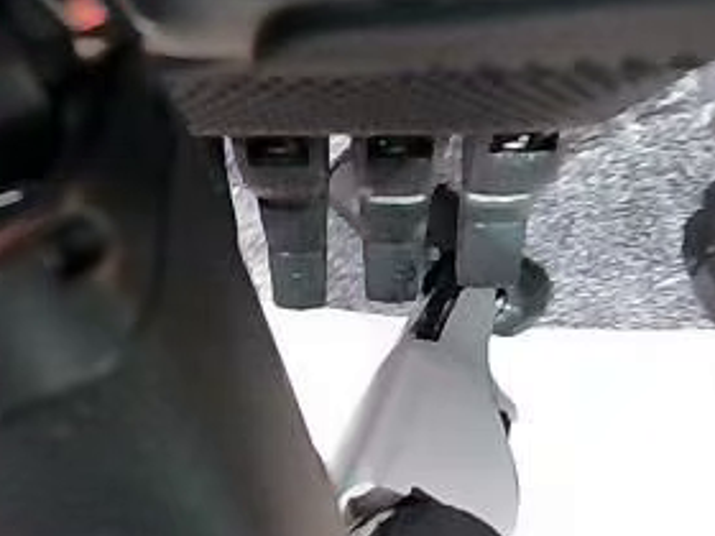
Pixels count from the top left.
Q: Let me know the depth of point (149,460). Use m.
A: Point (149,460) sits about 0.060 metres away.
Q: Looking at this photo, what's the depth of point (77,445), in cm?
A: About 5.7 centimetres.
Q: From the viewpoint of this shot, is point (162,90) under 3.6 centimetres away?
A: no
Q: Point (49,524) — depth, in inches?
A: I'd say 2.4 inches.
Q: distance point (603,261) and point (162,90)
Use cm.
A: Around 72.8 centimetres.
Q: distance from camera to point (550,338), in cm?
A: I'd estimate 80.2 centimetres.
